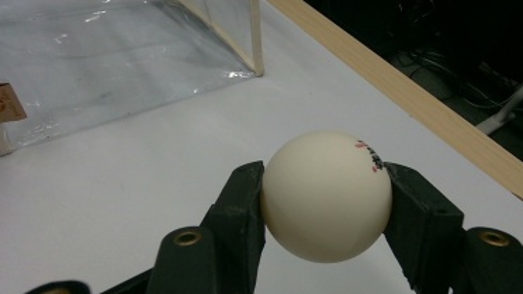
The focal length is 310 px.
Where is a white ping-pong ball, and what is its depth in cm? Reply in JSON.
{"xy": [325, 193], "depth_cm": 7.8}
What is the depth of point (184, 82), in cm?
32.8
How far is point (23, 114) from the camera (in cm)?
22.8
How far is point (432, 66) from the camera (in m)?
1.683
